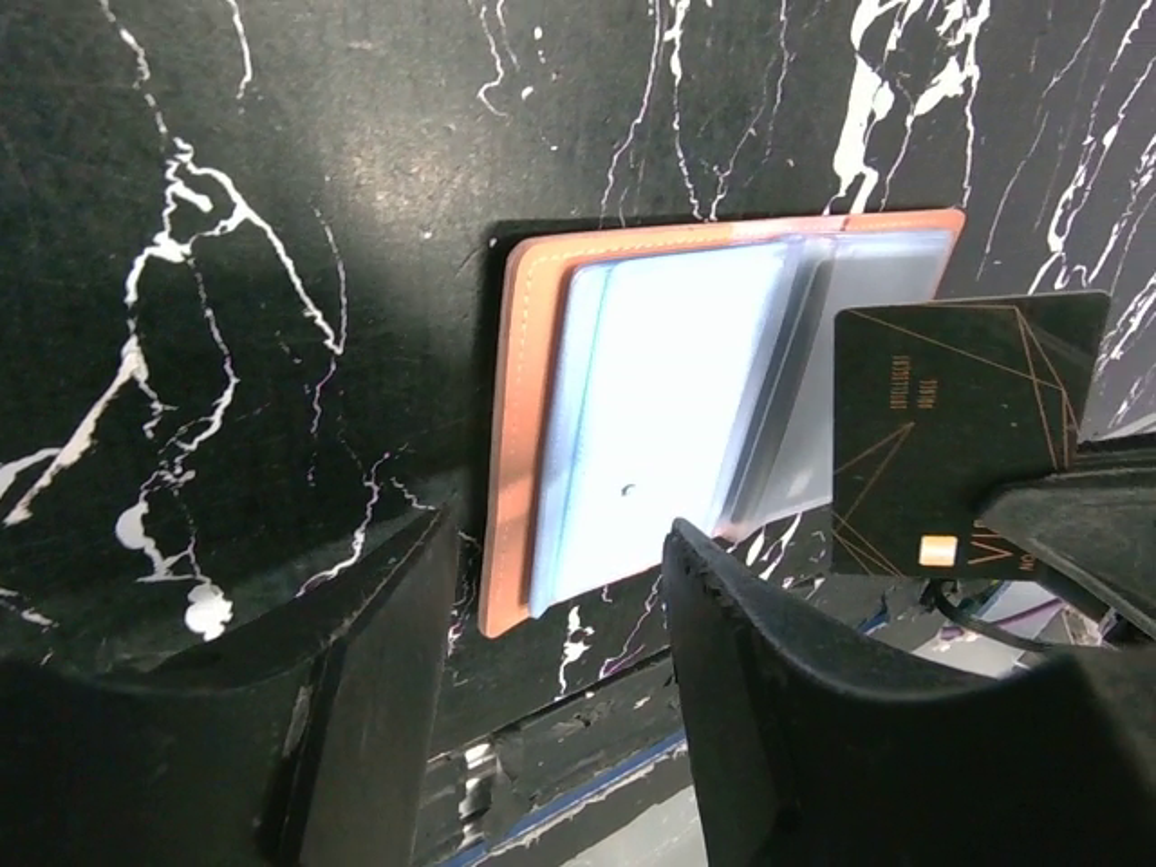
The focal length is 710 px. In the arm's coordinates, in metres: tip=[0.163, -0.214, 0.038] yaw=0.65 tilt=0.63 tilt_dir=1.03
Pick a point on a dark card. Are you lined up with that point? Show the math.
Dark card: pixel (961, 396)
Going straight down, the gripper lands at: (519, 489)
Error right in the picture ~ 0.094 m
Error up in the picture ~ 0.014 m
Picture right, in the arm's axes = (cos(yaw), sin(yaw)) = (cos(0.65), sin(0.65)) = (0.796, 0.605)
Picture up, in the arm's axes = (-sin(yaw), cos(yaw)) = (-0.605, 0.796)
Move = error right * picture right + error up * picture up = 0.094 * (0.796, 0.605) + 0.014 * (-0.605, 0.796) = (0.066, 0.068) m
Goal = tip + move = (0.163, -0.214) + (0.066, 0.068) = (0.229, -0.146) m
Distance to move = sqrt(0.066**2 + 0.068**2) = 0.095 m
Lined up (within 0.02 m)? 0.095 >= 0.02, so no
